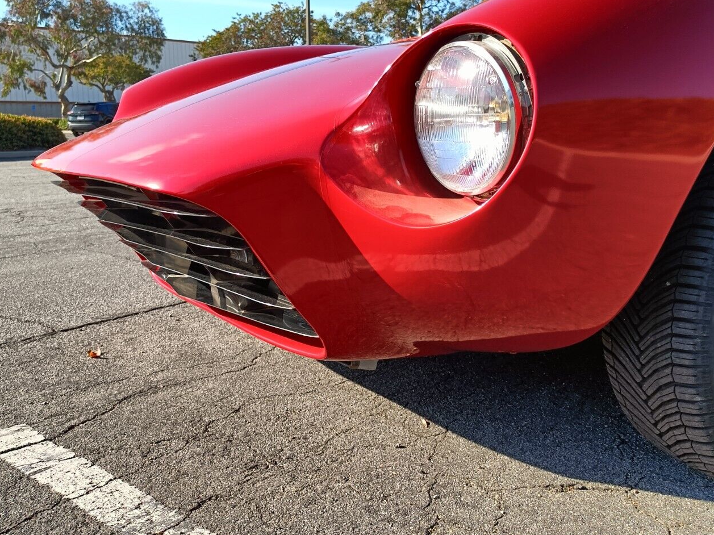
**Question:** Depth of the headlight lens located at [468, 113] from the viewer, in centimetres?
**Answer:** Maybe 116.1 cm.

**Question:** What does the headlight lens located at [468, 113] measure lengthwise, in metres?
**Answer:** Best guess, 0.184 m.

